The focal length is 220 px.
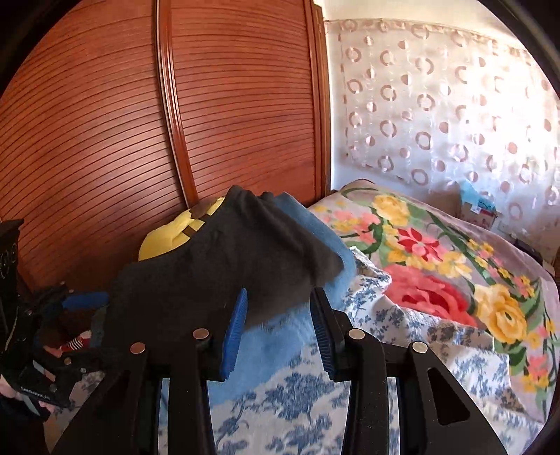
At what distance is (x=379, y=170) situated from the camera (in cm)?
174.7

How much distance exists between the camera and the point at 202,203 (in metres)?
0.60

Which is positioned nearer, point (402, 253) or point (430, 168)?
point (402, 253)

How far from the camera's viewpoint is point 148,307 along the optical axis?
0.16 metres

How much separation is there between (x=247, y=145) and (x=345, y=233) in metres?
0.50

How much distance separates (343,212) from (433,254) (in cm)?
43.5

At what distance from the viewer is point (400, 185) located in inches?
65.05

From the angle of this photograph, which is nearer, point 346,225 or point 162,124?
point 162,124

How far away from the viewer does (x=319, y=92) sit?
2.888ft

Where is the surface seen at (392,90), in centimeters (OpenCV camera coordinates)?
(91.5, -118.7, 126.1)

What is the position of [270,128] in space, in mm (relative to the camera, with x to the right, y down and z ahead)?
(-32, -445, 799)

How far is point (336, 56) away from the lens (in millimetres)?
1400

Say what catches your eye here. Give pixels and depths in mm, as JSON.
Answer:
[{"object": "slatted reddish-brown wooden wardrobe doors", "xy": [228, 104], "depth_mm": 634}]

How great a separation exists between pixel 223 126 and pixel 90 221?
53.8 centimetres

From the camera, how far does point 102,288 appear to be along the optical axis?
56.5 cm

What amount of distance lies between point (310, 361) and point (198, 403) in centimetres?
19.5

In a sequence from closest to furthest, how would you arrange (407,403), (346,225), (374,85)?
(407,403) → (346,225) → (374,85)

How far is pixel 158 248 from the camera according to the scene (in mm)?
508
